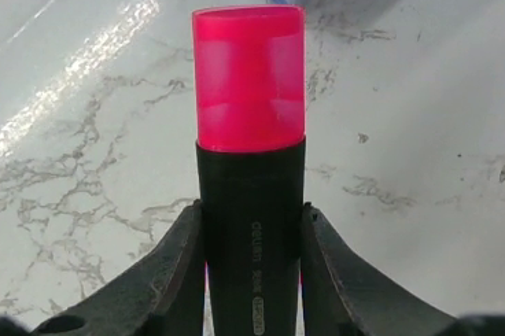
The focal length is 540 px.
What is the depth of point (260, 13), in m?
0.122
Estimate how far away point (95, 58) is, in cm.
30.0
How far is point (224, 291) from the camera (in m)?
0.140
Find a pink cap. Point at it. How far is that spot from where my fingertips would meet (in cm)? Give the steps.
Where the fingertips would meet: at (255, 223), depth ≈ 14.9 cm
Pink cap: at (247, 47), depth ≈ 11.9 cm
Ahead = object depth - fingertip depth = 11.9 - 14.9 = -3.0 cm
Right of the fingertips ≈ -0.1 cm
Down from the fingertips ≈ -4.3 cm
Distance = sqrt(ahead^2 + right^2 + down^2) = sqrt((-3.0)^2 + (-0.1)^2 + (-4.3)^2) = 5.2 cm
